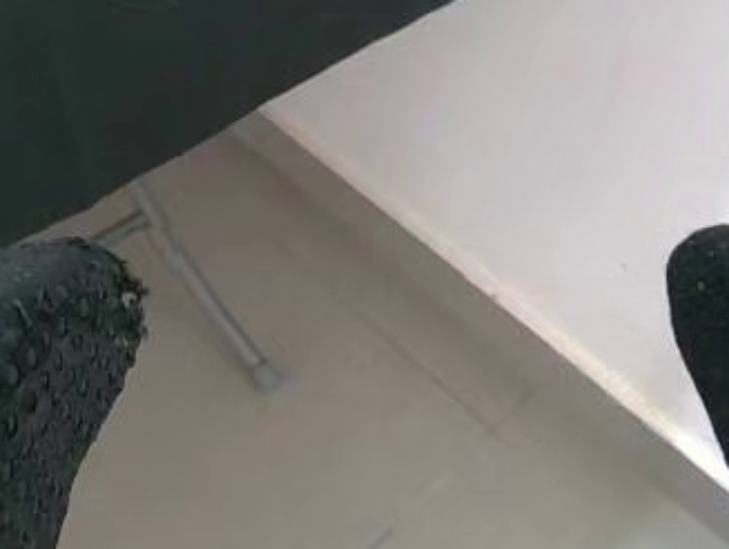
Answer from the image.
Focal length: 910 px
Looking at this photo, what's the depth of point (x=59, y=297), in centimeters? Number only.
8.1
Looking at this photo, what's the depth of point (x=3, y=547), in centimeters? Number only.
7.0
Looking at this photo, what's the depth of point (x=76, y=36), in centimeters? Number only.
26.3
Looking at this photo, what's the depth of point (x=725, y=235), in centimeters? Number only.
9.4
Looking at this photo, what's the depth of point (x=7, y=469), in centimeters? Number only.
7.0
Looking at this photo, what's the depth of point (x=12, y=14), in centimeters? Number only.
24.2
